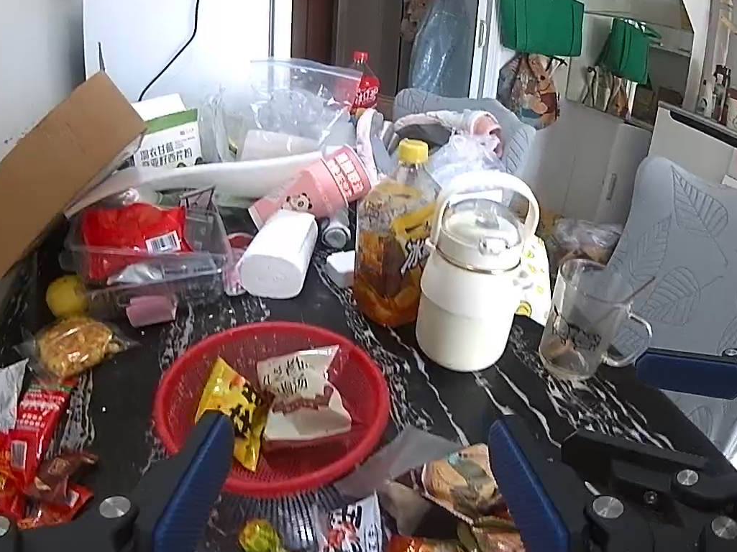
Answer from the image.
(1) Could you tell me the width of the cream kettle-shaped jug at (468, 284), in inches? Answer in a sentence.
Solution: A gripper closing on the cream kettle-shaped jug at (468, 284) needs an opening of about 3.3 in.
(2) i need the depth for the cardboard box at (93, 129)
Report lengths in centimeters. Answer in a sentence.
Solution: The cardboard box at (93, 129) has a depth from the camera of 36.4 cm.
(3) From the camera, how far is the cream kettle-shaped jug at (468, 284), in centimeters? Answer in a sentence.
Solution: The distance from the camera to the cream kettle-shaped jug at (468, 284) is 37.8 cm.
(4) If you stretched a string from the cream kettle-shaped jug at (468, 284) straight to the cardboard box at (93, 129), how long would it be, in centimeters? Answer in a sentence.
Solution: The Euclidean distance from the cream kettle-shaped jug at (468, 284) to the cardboard box at (93, 129) measures 39.8 cm.
